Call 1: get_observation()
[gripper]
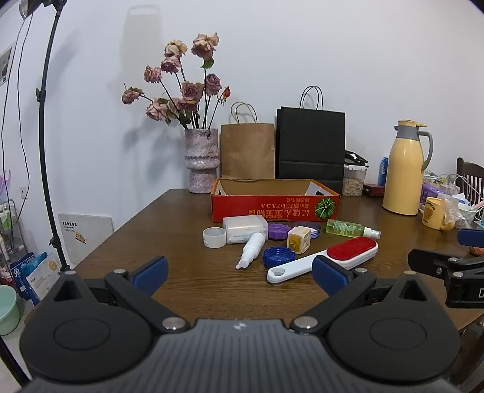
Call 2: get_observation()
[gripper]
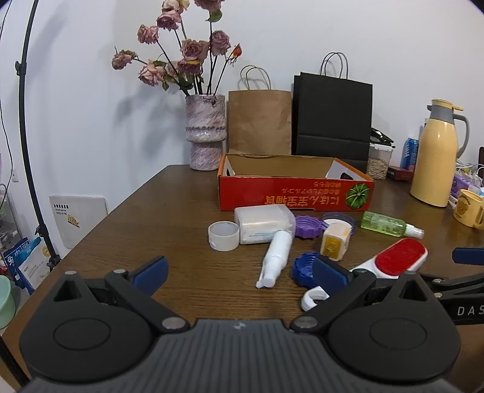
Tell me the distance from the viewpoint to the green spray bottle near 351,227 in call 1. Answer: The green spray bottle near 351,227 in call 1 appears at a camera distance of 45.2 centimetres.
